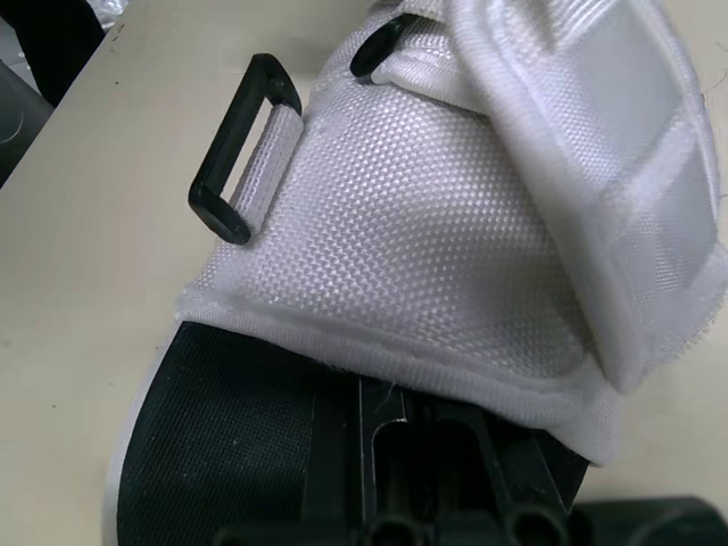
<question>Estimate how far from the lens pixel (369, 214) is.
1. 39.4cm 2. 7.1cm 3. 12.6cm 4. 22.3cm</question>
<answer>2</answer>
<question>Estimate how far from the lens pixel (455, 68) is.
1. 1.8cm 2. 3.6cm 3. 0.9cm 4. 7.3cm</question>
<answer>4</answer>
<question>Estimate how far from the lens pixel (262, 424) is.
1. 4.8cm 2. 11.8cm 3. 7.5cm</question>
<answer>3</answer>
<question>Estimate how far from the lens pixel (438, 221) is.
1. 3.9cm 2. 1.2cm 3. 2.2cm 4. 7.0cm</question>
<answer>4</answer>
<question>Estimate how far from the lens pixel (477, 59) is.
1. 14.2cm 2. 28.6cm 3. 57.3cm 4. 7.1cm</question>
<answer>4</answer>
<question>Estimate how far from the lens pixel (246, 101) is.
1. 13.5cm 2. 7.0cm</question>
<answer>2</answer>
